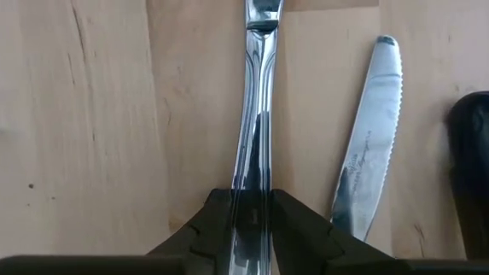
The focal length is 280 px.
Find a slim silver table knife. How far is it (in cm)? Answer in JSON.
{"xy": [363, 174], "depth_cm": 10.4}
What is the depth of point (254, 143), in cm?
10.1
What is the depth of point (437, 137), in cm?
10.5
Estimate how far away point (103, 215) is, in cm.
9.9
